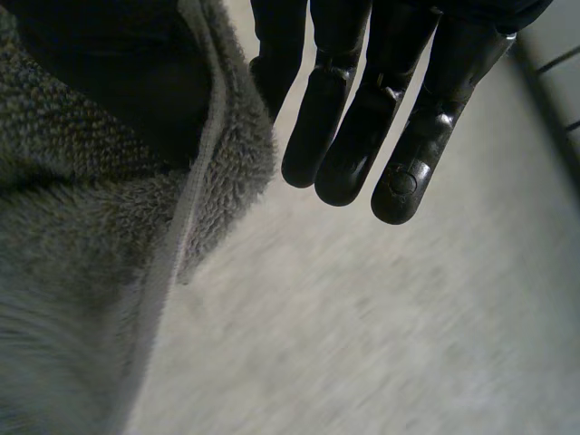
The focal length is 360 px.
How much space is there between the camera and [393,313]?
2.331ft

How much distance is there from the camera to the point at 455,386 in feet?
2.459

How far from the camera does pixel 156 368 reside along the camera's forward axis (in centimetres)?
50.3

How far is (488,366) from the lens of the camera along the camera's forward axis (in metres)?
0.814

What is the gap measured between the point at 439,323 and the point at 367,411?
25.0cm

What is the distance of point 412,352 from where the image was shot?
0.714 m

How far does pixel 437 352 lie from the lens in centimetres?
74.4

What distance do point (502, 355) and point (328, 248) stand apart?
540 mm

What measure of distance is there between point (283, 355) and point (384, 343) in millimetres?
219

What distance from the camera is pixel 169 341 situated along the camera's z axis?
1.696 ft

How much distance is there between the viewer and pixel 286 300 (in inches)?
24.02

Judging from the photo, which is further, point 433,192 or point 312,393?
point 433,192

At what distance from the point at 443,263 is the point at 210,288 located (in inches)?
20.97

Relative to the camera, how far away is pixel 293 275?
625mm

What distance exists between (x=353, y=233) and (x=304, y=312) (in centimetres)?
18.6

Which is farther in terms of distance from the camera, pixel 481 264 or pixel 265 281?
pixel 481 264

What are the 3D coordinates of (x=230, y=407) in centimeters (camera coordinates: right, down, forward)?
(-8.5, 29.1, 53.6)

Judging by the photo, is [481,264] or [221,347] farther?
[481,264]

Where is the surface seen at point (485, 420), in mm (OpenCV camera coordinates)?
(435, 450, 774)

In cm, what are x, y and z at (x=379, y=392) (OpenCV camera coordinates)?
(17.2, 33.2, 66.0)

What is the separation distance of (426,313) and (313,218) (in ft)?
1.079
